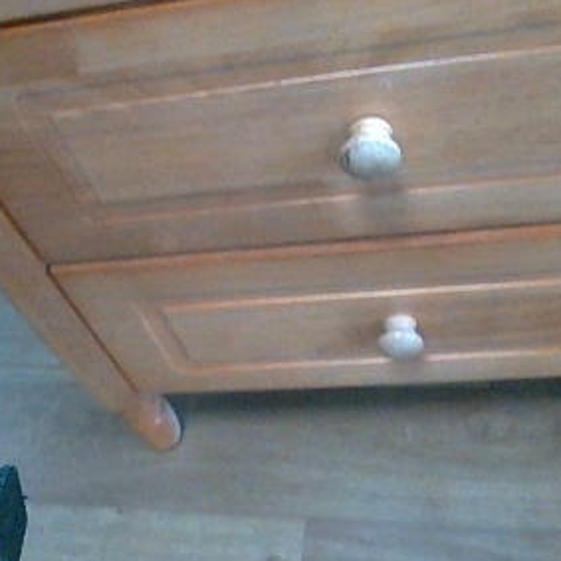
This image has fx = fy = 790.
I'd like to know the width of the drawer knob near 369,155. around 2 centimetres
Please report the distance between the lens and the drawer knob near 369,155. around 32 centimetres
